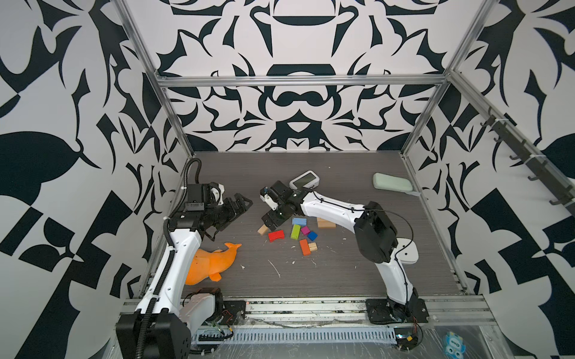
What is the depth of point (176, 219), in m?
0.545
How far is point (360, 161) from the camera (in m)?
1.246
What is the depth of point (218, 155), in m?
1.276
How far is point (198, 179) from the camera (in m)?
0.710
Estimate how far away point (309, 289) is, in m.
0.805
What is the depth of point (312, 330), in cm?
72.5
